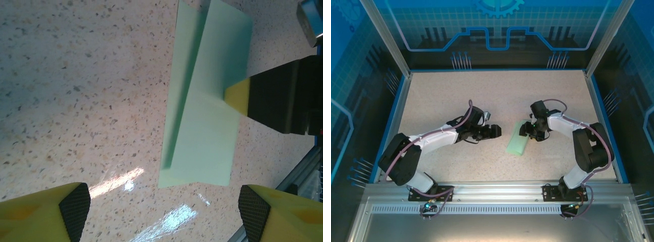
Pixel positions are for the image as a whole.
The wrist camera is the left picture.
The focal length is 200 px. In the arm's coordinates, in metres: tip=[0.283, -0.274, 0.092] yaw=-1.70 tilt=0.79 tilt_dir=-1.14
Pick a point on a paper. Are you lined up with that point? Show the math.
Paper: pixel (207, 126)
Spot straight below the gripper: (97, 157)
Gap right in the picture ≈ 0.135 m
Gap up in the picture ≈ 0.016 m
Picture right, in the arm's axes = (cos(yaw), sin(yaw)) = (cos(-1.70), sin(-1.70)) = (-0.129, -0.992)
Picture up, in the arm's axes = (-sin(yaw), cos(yaw)) = (0.992, -0.129)
Move = gap right × picture right + gap up × picture up = 0.135 × (-0.129, -0.992) + 0.016 × (0.992, -0.129) = (-0.002, -0.136) m
New position = tip + move = (0.283, -0.274) + (-0.002, -0.136) = (0.281, -0.410) m
Length of the move = √((-0.002)² + (-0.136)²) = 0.136 m
Lined up (within 0.02 m)? 0.136 ≥ 0.02, so no
